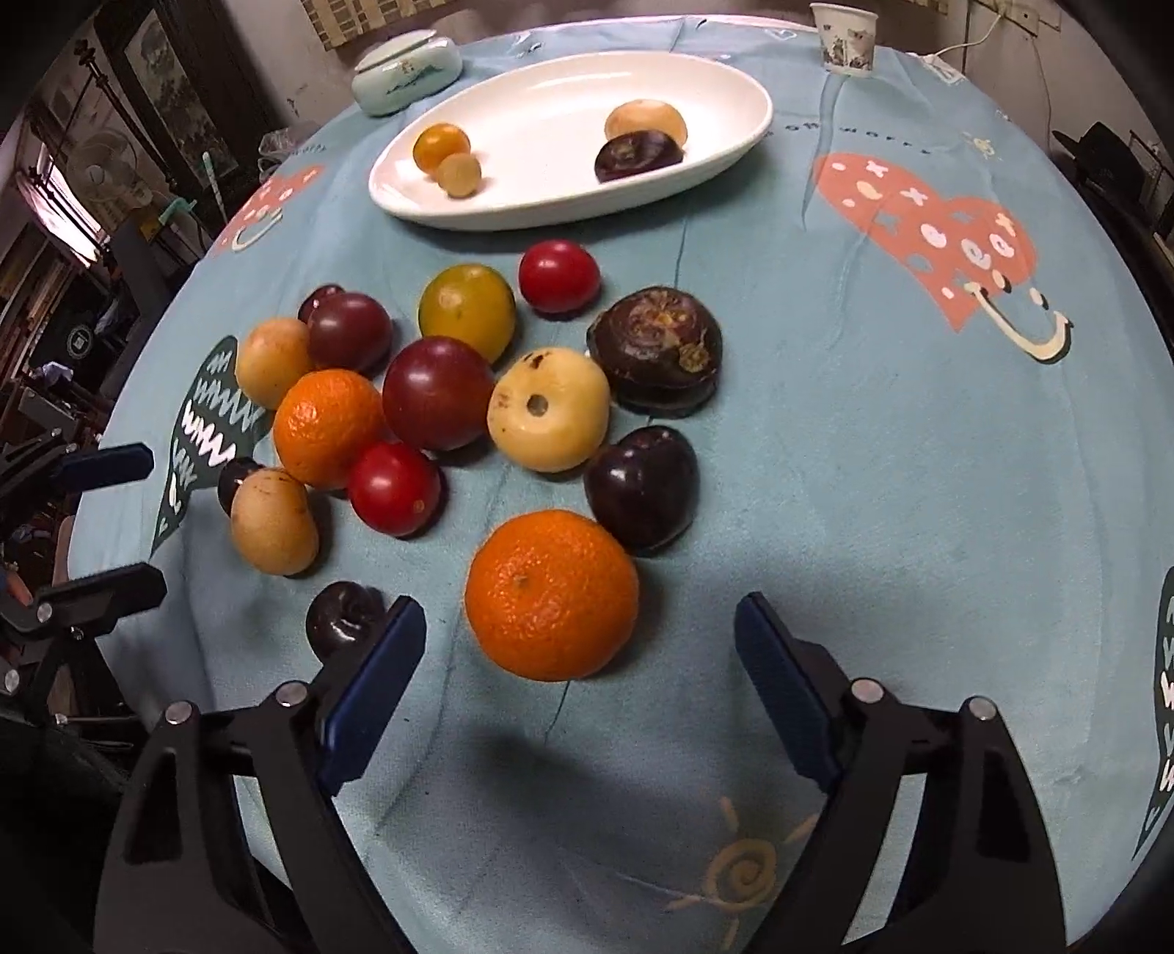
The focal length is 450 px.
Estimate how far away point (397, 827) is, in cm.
10.9
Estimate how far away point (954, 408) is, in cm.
12.6
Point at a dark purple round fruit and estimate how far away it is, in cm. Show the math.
Location: (642, 485)
Edges: (621, 440), (673, 539)
Span in the image = √((673 - 621)² + (539 - 440)²) = 112 px
Physical span ≈ 3.1 cm
Distance = focal length × physical span / span in the image = 450 × 3.1 / 112 = 12.5 cm
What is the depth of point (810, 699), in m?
0.070
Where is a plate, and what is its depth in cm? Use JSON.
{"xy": [532, 124], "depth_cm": 24.9}
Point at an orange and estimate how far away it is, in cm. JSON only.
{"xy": [552, 588], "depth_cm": 9.9}
